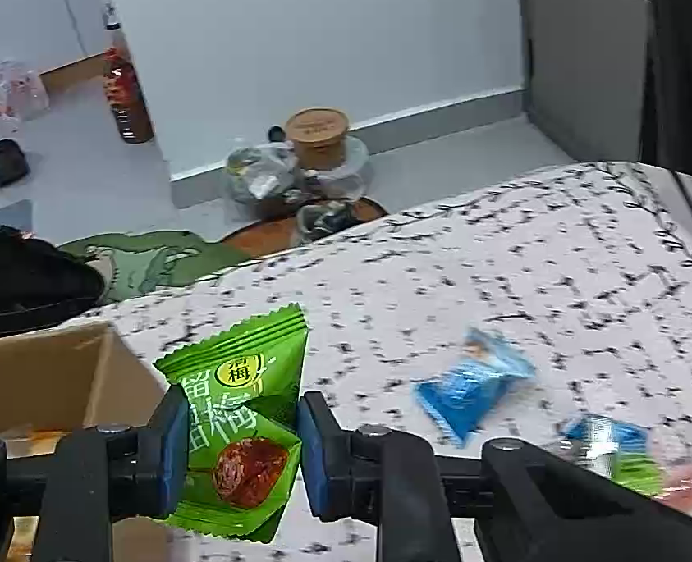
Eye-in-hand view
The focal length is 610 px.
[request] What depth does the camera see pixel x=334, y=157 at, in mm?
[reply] 1317mm.
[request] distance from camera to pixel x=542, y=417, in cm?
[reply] 33.3cm.
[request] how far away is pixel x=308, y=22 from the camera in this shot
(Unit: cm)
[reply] 129.7cm.
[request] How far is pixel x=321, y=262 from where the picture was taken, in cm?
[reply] 46.1cm.
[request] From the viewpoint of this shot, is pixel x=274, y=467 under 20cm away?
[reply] Yep.
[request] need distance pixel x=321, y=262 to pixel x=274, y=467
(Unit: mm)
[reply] 334mm.
